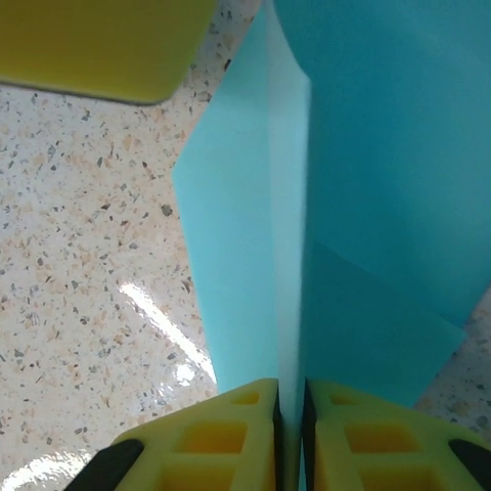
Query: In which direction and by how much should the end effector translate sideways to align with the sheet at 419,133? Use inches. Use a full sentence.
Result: The lateral shift required before the jaws line up with the sheet at 419,133 is 1.3 inches right.
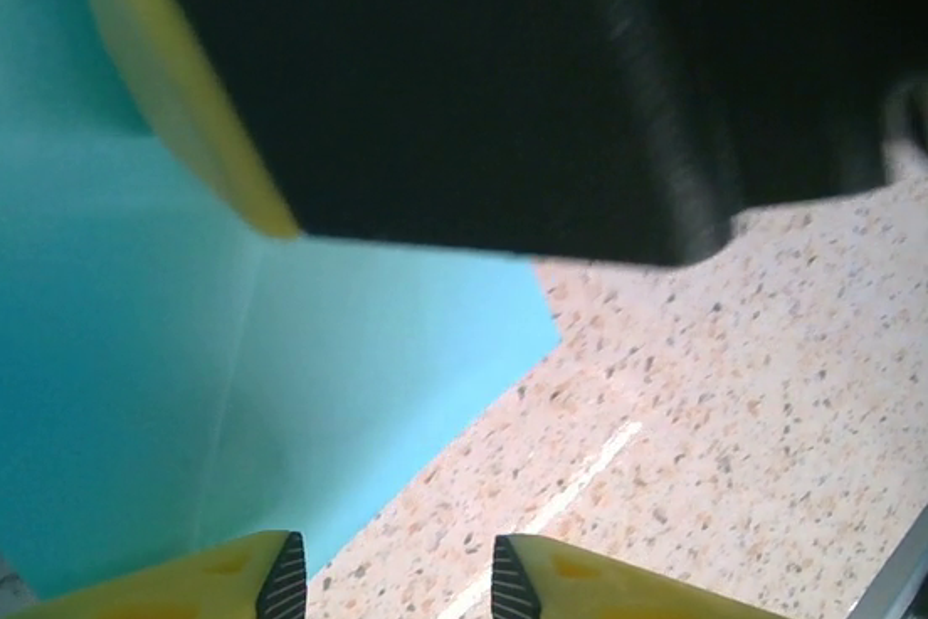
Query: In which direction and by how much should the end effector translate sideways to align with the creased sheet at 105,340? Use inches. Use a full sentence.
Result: The lateral shift required before the jaws line up with the creased sheet at 105,340 is 1.6 inches left.
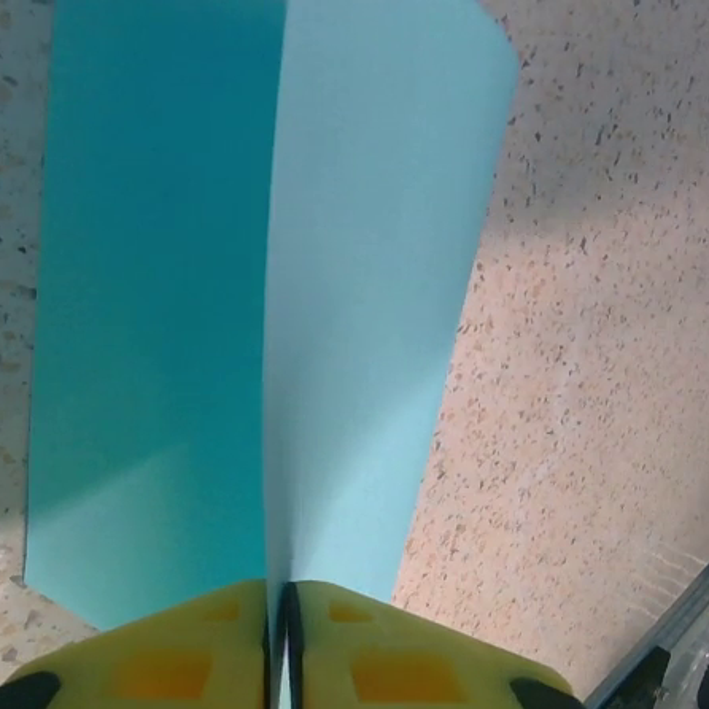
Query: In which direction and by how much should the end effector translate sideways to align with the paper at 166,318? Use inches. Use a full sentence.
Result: The lateral shift required before the jaws line up with the paper at 166,318 is 0.7 inches left.
